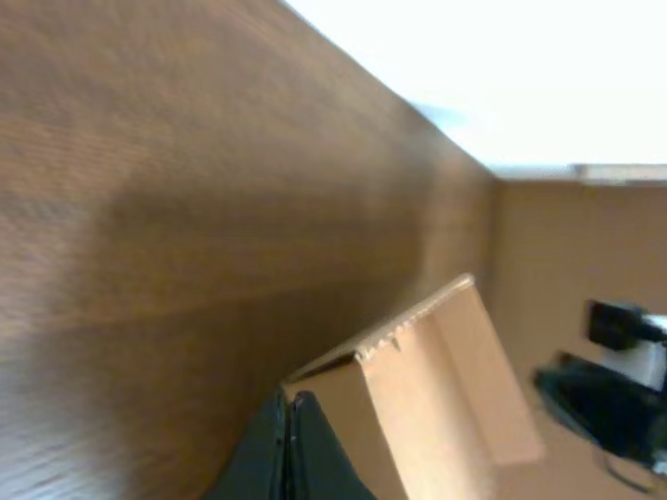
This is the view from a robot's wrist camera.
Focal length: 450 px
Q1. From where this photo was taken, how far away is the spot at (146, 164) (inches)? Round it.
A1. 6 in

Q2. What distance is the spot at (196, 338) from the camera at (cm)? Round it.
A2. 19 cm

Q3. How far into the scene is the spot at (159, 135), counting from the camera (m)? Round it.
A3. 0.16 m

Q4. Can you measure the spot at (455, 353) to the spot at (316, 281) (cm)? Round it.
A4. 13 cm

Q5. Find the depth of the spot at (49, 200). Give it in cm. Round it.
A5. 13 cm

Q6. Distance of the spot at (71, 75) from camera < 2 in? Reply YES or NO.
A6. NO

